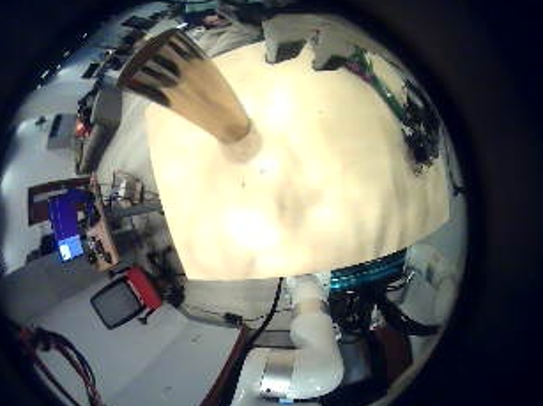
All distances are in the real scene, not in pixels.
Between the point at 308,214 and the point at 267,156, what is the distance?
0.553ft

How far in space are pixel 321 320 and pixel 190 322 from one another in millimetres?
1970

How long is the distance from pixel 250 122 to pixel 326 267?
0.419 m

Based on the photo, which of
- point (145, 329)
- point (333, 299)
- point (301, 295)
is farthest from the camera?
point (145, 329)

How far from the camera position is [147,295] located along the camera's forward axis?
0.658 metres

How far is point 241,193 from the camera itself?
336mm

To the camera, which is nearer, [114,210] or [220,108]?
[220,108]

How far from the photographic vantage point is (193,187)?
343 millimetres

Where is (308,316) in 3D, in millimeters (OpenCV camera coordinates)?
(95, 220, 214)

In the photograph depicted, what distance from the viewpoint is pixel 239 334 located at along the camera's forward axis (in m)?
0.977

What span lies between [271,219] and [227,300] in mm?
1363

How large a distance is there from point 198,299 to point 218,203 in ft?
5.198

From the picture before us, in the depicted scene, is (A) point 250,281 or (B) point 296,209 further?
(A) point 250,281

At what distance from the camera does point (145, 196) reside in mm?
1124

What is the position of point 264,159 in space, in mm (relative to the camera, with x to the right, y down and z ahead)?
(-14, -106, 326)

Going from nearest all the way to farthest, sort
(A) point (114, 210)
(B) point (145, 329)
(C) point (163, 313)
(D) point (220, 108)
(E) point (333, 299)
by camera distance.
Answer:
(D) point (220, 108)
(E) point (333, 299)
(A) point (114, 210)
(B) point (145, 329)
(C) point (163, 313)

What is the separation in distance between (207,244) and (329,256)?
13.69 inches

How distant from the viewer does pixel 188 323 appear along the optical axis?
103.5cm

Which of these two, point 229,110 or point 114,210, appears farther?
point 114,210

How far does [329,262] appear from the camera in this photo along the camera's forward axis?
1.085 ft

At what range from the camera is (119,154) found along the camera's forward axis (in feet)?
3.677

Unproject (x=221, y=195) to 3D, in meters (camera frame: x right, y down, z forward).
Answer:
(-0.130, -0.024, 0.339)

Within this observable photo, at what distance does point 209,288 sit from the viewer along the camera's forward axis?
1138 millimetres
